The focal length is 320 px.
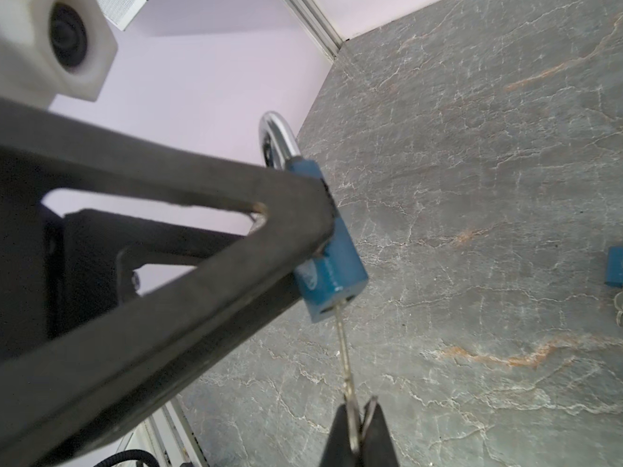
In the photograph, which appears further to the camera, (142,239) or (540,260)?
(540,260)

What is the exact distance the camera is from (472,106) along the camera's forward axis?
345mm

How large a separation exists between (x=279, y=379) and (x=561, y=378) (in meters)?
0.294

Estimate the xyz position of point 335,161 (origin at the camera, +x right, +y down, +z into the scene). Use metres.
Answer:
(0.041, -0.106, 0.503)

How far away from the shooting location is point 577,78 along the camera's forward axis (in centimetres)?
26.6

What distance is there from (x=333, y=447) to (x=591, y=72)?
36.2cm

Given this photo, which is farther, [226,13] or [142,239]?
[226,13]

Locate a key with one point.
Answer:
(344, 346)

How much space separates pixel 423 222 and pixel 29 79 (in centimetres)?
30.0

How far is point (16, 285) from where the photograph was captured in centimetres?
6.6

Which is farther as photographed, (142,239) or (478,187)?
(478,187)

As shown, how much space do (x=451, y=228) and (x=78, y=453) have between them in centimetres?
29.4

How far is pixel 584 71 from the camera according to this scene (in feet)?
0.864

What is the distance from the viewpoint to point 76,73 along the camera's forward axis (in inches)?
4.82

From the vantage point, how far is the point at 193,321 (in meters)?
0.064

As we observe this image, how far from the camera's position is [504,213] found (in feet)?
0.868

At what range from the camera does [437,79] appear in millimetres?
408

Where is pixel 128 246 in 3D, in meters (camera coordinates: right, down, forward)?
(-0.058, 0.004, 0.112)
